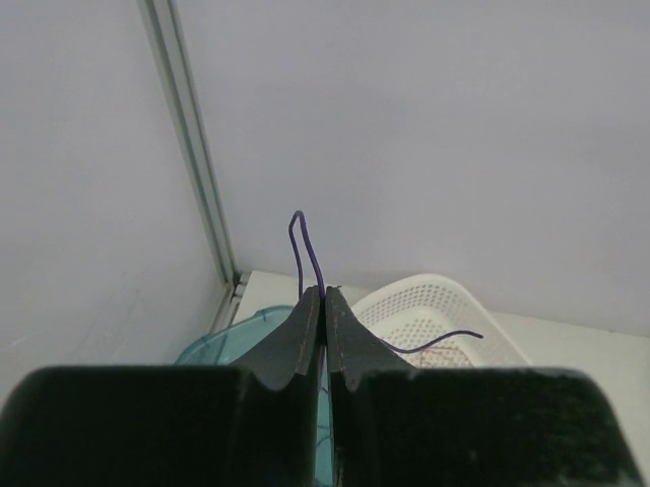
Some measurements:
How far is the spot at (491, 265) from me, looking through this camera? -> 0.667 meters
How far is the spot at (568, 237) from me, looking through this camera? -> 0.586 meters
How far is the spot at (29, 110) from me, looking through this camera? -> 0.315 meters
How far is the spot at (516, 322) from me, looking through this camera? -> 0.744 meters
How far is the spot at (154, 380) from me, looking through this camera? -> 0.033 meters
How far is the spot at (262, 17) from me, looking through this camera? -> 0.438 meters
